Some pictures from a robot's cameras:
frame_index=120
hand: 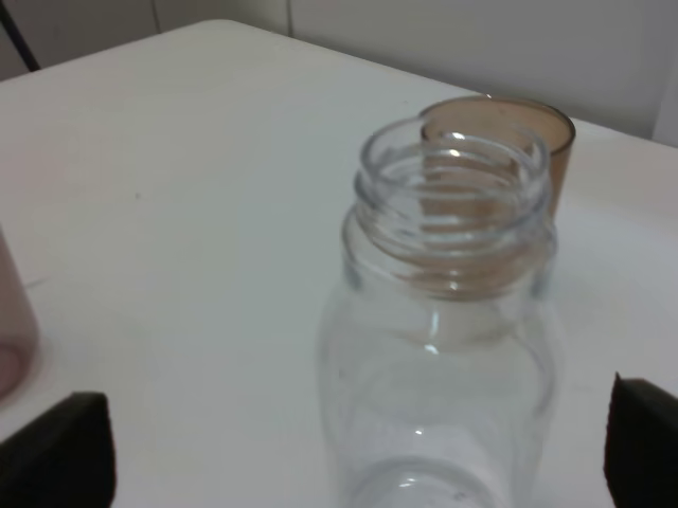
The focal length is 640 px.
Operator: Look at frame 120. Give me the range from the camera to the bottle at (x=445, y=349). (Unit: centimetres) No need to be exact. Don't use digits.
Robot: thirty-one centimetres
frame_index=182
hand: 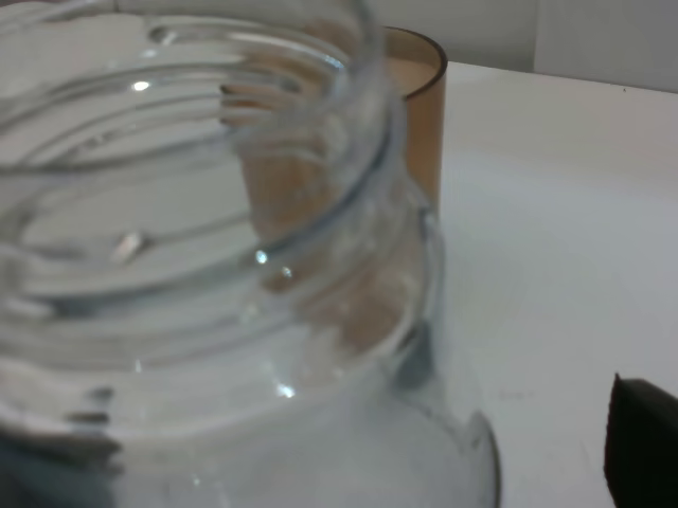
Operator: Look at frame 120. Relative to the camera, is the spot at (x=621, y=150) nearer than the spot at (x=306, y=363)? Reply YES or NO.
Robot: NO
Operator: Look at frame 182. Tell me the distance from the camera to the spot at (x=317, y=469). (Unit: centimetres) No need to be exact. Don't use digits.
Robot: twenty-one centimetres
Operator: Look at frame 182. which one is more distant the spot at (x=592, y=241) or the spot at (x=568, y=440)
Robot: the spot at (x=592, y=241)
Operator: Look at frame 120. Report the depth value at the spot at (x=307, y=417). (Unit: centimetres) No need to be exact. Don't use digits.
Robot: twenty-eight centimetres
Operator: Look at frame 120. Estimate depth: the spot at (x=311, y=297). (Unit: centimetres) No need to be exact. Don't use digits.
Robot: thirty-five centimetres
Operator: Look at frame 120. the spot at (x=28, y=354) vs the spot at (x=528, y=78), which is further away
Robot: the spot at (x=528, y=78)
